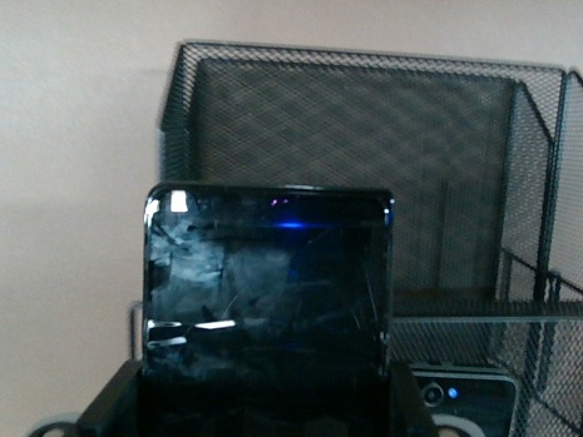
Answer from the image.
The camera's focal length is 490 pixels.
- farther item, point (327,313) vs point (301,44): Point (301,44)
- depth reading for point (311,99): 35.5 cm
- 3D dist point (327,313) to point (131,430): 6.6 cm
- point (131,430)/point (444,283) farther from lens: Point (444,283)
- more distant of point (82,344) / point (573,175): Point (82,344)
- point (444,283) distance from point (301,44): 21.7 cm
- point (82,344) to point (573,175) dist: 36.4 cm
